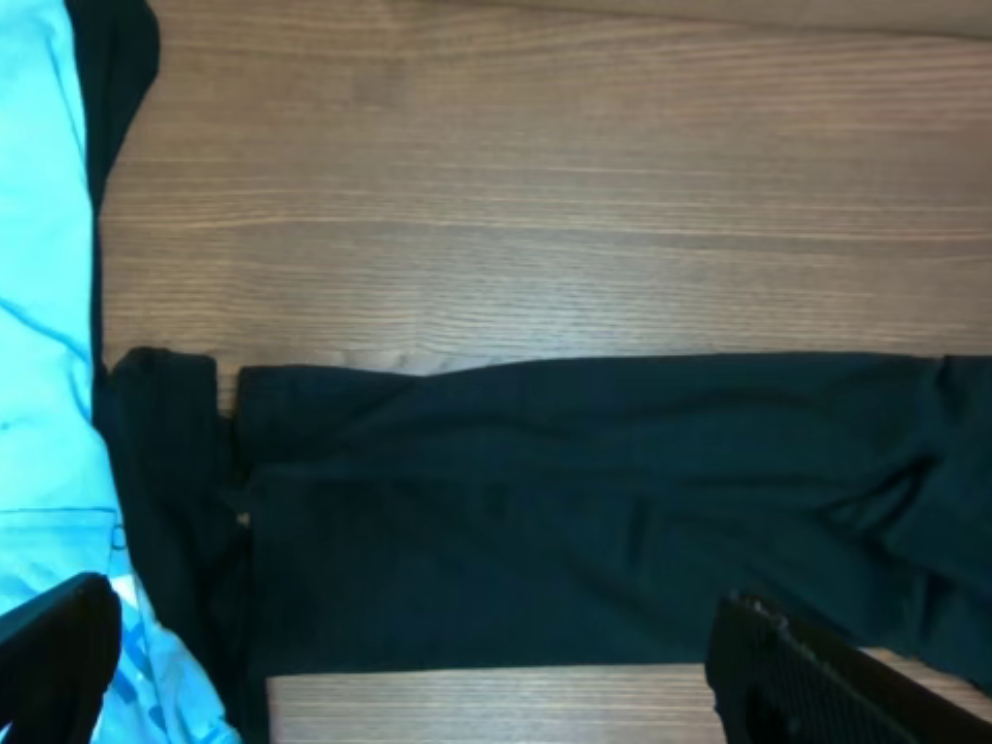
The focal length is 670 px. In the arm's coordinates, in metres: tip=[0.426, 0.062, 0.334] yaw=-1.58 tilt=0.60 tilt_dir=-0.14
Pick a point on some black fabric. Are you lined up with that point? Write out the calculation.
Black fabric: at (519, 515)
Spot straight below the gripper: (371, 499)
Gap right in the picture ~ 0.096 m
Gap up in the picture ~ -0.010 m
Picture right, in the arm's axes = (cos(yaw), sin(yaw)) = (cos(-1.58), sin(-1.58)) = (-0.009, -1.000)
Picture up, in the arm's axes = (-sin(yaw), cos(yaw)) = (1.000, -0.009)
Move = gap right * picture right + gap up * picture up = 0.096 * (-0.009, -1.000) + (-0.010) * (1.000, -0.009) = (-0.011, -0.096) m
Goal = tip + move = (0.426, 0.062) + (-0.011, -0.096) = (0.415, -0.034) m
Length of the move = sqrt((-0.011)**2 + (-0.096)**2) = 0.097 m
Lined up (within 0.02 m)? 0.097 >= 0.02, so no
